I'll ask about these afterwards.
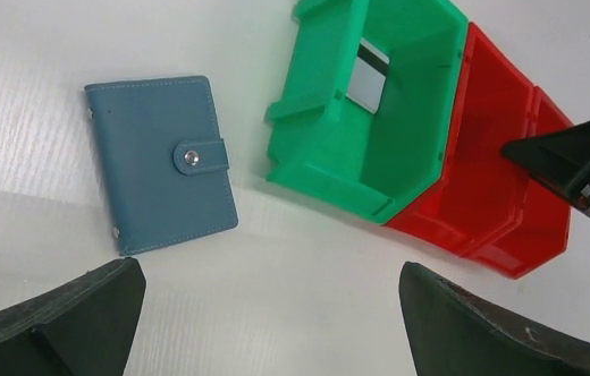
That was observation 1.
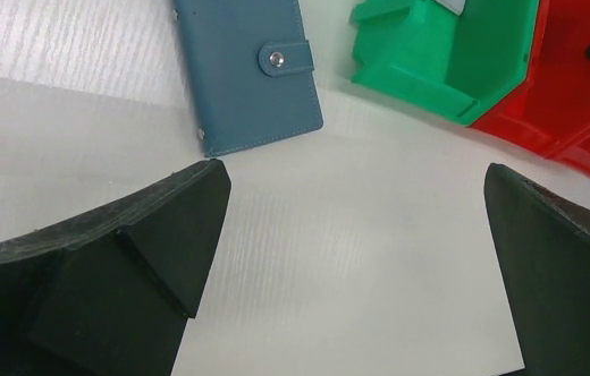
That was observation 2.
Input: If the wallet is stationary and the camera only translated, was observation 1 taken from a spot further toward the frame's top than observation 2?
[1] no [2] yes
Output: [2]
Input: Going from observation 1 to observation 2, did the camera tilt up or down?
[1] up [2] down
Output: [2]
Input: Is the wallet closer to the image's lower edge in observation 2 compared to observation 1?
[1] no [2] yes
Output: [1]
